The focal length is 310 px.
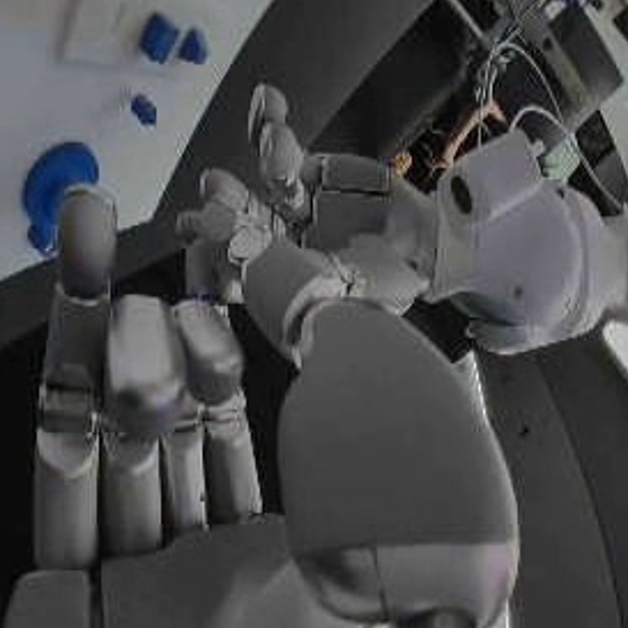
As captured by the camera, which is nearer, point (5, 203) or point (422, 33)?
point (5, 203)

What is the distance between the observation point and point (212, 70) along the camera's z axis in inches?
9.59

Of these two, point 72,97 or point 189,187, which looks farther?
point 189,187

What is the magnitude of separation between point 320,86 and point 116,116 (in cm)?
39.0

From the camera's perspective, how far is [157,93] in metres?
0.207

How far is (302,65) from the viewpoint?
0.381 meters

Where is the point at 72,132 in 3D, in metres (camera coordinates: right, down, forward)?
(-0.163, -0.108, 0.159)

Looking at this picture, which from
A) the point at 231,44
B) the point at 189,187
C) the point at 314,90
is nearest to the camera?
the point at 231,44

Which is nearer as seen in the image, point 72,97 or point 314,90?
point 72,97

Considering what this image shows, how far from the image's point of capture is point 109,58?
0.457ft

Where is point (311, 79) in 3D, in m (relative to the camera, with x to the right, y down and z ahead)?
(0.006, -0.292, 0.435)

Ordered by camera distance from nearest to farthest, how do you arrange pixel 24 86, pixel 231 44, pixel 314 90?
pixel 24 86
pixel 231 44
pixel 314 90

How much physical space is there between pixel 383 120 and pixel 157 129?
149.0cm

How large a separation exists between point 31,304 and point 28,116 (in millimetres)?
208

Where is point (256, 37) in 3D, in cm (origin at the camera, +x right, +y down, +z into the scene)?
(-4.7, -22.1, 26.0)

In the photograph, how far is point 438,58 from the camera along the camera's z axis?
118.0 centimetres

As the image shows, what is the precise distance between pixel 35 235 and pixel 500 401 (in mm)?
2451

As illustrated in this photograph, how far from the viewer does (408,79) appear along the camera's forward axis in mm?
1306

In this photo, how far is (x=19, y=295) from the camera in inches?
8.52

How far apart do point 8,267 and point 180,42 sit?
20.8 centimetres

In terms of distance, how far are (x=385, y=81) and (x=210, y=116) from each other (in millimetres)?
1381

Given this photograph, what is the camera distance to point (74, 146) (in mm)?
164

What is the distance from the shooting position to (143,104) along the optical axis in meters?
0.180
